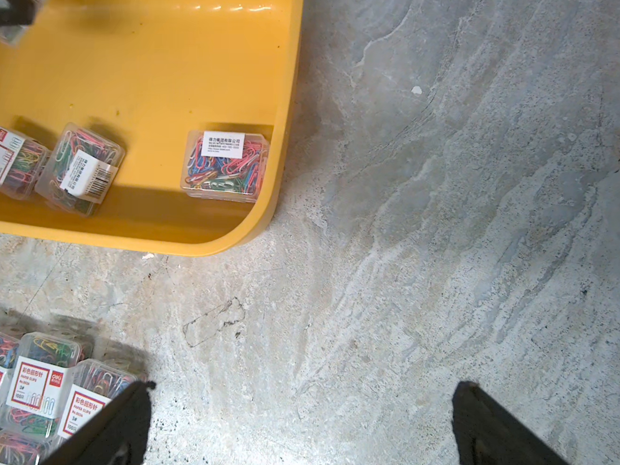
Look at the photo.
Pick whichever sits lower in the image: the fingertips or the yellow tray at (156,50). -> the fingertips
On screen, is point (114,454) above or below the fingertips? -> below
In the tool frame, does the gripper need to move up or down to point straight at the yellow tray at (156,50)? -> up
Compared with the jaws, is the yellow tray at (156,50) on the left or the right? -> left
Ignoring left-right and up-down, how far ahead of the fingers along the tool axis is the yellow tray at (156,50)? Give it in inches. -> 11.5 in
